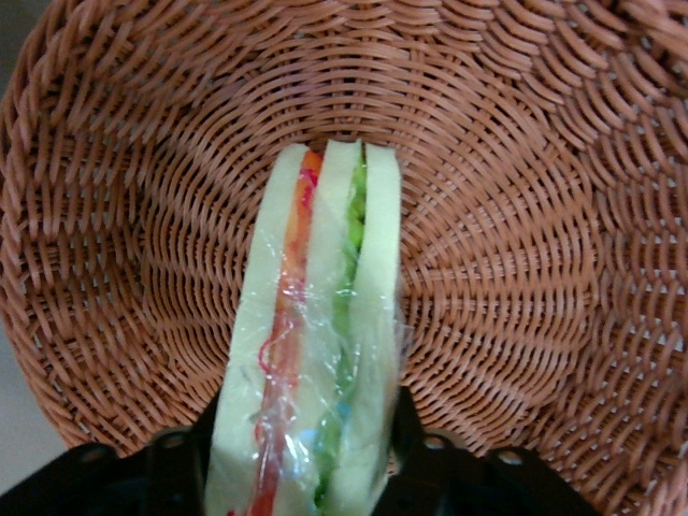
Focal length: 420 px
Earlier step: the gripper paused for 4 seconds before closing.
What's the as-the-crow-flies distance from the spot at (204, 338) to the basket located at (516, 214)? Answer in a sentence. The direct distance between the spot at (204, 338) and the basket located at (516, 214) works out to 16.5 cm.
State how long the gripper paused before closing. 4 seconds
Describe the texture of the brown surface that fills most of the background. It has a woven wicker texture, with strands running in rings around a centre.
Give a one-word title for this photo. Lunch
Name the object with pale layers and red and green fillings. It is a sandwich in clear plastic wrap.
